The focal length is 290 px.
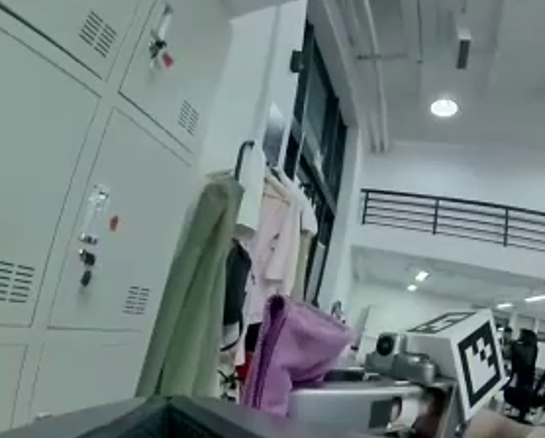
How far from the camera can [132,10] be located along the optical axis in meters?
0.497

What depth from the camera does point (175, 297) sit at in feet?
3.666

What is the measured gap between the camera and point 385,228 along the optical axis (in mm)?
7119

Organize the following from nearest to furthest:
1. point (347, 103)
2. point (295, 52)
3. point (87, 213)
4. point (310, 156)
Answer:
1. point (87, 213)
2. point (295, 52)
3. point (310, 156)
4. point (347, 103)

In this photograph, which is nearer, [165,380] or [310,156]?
[165,380]

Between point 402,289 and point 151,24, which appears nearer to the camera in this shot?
point 151,24

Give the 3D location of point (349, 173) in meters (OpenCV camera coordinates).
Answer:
(1.665, -0.963, 6.670)

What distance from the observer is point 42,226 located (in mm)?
366

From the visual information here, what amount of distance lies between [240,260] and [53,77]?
3.579 ft

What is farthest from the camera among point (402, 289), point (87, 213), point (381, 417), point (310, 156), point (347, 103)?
point (402, 289)

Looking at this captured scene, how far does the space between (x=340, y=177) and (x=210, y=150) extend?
5336mm

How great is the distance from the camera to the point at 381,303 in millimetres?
7905

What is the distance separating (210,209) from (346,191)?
222.49 inches

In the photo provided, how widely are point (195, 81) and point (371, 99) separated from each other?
6280mm

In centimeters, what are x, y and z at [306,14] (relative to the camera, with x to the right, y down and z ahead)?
(65.8, -295.1, 414.6)

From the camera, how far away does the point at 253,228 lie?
1.488 meters

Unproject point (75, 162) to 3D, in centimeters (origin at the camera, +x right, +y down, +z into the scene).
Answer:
(-31.8, -10.6, 41.8)

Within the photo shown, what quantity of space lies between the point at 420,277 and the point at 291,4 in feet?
22.502

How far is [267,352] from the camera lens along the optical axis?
0.610ft

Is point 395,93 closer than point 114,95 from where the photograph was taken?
No

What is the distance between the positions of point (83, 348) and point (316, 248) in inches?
198.57

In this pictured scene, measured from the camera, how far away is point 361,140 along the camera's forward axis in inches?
283.73

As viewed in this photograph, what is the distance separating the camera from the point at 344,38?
184.92 inches
